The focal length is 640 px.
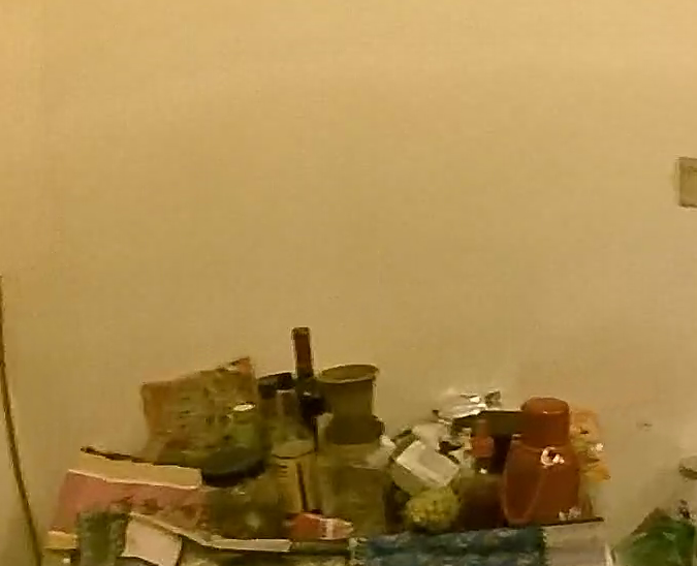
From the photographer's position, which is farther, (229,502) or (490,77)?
(490,77)

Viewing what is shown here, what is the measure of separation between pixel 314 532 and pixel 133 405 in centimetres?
59.7

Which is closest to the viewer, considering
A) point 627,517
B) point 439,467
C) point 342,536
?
point 342,536

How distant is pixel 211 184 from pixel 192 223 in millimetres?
80

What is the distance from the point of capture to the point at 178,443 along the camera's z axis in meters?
1.121

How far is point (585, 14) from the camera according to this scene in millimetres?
981

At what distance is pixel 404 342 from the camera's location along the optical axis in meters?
1.119

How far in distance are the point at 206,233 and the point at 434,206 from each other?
1.361 ft

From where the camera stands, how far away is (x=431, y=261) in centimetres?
109.1

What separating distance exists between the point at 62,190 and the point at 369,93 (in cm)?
63.8

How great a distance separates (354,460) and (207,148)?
0.637m

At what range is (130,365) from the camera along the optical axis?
123.1 centimetres

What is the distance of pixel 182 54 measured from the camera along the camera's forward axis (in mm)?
1127

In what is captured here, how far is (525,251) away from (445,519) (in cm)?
47.6

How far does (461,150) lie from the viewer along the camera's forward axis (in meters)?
1.056

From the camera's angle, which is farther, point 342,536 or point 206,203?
point 206,203

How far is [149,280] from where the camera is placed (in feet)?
3.933

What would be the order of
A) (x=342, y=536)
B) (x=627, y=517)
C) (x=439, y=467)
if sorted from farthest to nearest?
(x=627, y=517) → (x=439, y=467) → (x=342, y=536)

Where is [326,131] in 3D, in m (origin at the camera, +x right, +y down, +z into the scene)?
(-0.043, -0.265, 1.096)

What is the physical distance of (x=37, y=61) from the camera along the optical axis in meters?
1.188

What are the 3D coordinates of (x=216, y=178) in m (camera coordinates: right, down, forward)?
(-0.242, -0.197, 1.145)

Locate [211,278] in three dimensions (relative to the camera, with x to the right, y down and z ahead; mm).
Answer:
(-255, -16, 1174)
